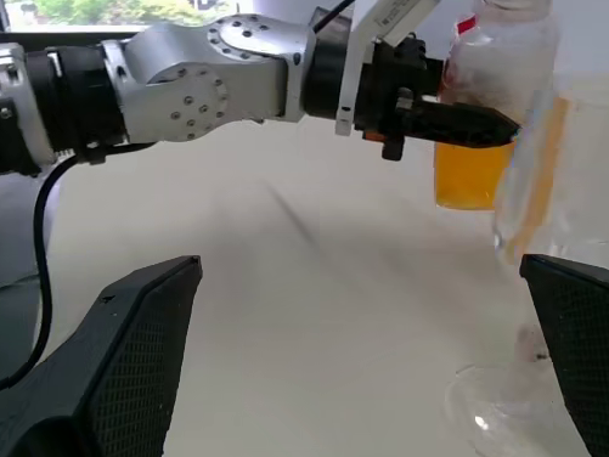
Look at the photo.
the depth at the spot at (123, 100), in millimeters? Estimated at 271 millimeters.
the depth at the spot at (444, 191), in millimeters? Estimated at 333 millimeters.
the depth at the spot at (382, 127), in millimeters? Estimated at 292 millimeters.
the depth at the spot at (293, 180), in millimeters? Estimated at 478 millimeters.
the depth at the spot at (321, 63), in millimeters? Estimated at 284 millimeters.
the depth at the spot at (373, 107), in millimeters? Estimated at 287 millimeters.
